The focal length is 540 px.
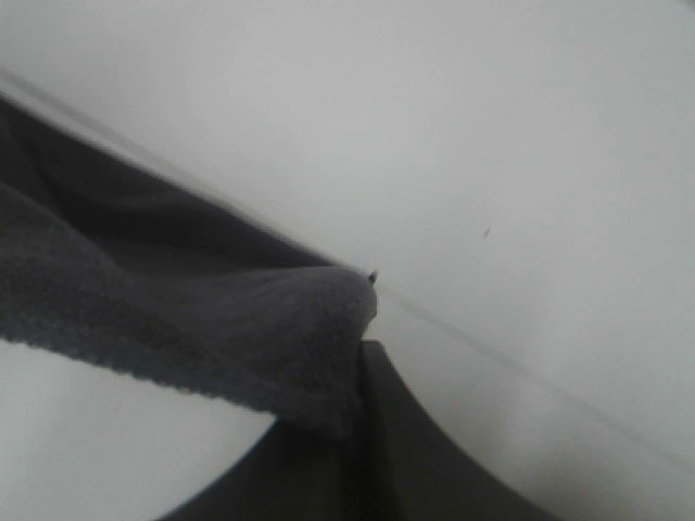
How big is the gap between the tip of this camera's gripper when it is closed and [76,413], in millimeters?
252

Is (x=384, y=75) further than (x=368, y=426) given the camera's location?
Yes

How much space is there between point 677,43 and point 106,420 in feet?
1.911

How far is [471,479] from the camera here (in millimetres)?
69

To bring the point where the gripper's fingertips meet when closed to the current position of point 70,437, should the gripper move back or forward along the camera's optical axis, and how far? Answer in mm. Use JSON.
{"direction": "forward", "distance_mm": 184}

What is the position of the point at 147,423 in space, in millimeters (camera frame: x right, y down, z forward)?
(-117, 106, 320)

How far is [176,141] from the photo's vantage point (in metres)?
0.386

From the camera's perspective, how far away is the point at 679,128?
507 mm

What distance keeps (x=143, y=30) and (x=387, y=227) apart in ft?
0.745

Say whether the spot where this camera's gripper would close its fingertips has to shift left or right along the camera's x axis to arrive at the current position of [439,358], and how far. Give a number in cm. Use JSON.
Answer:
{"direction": "right", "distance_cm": 6.7}

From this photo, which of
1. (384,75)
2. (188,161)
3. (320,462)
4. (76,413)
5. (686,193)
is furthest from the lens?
(686,193)

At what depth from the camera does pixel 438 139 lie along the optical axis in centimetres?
44.4

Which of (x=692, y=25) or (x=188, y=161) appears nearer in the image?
(x=188, y=161)

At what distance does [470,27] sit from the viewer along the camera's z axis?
1.539 ft

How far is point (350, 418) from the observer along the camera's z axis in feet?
0.327

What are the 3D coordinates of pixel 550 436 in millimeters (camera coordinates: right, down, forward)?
(149, 144, 404)

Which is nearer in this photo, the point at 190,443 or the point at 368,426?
the point at 368,426

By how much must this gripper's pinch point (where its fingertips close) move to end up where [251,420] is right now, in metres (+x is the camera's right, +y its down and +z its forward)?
(-0.060, 0.080, 0.220)

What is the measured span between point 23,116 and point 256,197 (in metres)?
0.158

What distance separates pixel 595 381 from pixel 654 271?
13.1 centimetres

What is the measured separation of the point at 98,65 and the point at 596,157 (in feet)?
1.346

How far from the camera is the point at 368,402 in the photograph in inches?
3.61

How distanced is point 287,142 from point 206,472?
23.0 cm

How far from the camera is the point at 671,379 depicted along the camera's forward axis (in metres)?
0.460

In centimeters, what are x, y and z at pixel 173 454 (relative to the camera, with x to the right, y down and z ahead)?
(-10.2, 12.4, 31.9)

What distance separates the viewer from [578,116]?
1.583ft

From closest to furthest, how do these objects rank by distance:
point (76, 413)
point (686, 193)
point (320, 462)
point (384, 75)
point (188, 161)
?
1. point (320, 462)
2. point (76, 413)
3. point (188, 161)
4. point (384, 75)
5. point (686, 193)
